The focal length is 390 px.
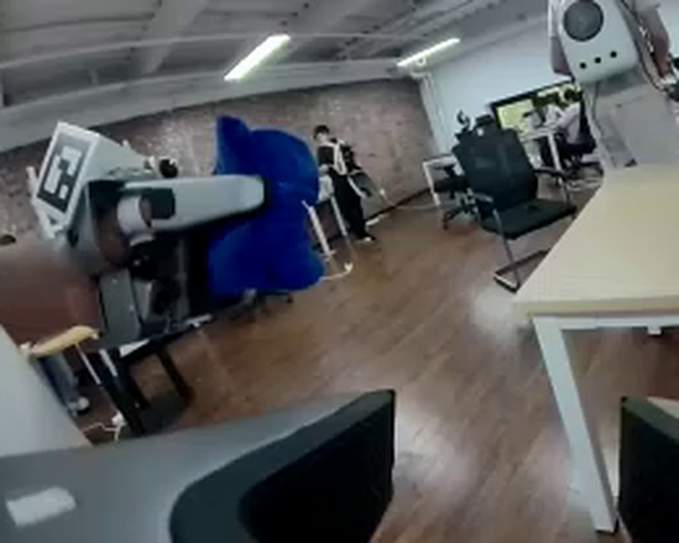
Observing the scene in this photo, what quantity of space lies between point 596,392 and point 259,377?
1.906 metres

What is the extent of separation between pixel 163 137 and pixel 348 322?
303.4cm

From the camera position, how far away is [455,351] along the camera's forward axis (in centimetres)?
186.3

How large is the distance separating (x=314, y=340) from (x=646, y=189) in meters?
2.213

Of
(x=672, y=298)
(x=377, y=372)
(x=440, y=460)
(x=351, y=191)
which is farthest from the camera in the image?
(x=351, y=191)

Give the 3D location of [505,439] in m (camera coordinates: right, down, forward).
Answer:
(0.511, 0.591, 1.225)

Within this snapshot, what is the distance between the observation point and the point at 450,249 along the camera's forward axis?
336.1 centimetres

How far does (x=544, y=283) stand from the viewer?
0.648 m

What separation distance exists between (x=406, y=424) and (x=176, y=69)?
4366 mm

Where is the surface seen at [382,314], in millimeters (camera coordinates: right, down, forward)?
(272, 285, 2657)

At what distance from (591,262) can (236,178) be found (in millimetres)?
649

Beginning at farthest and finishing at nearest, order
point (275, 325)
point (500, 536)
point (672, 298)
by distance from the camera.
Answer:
1. point (275, 325)
2. point (500, 536)
3. point (672, 298)

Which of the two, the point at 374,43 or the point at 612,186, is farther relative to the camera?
the point at 374,43

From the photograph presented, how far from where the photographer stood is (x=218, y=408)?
234.0 cm

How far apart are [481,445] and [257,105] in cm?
483.3

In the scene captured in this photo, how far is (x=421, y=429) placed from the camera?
58.24 inches

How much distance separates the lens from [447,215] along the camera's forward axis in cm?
424.7

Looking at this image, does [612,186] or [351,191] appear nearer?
[612,186]

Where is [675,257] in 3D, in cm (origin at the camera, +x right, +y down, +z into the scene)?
(54.9, -0.4, 49.5)

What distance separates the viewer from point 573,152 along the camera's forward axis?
12.463 feet

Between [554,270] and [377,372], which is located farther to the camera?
[377,372]

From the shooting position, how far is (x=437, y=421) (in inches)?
58.25

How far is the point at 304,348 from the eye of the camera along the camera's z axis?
265.7cm
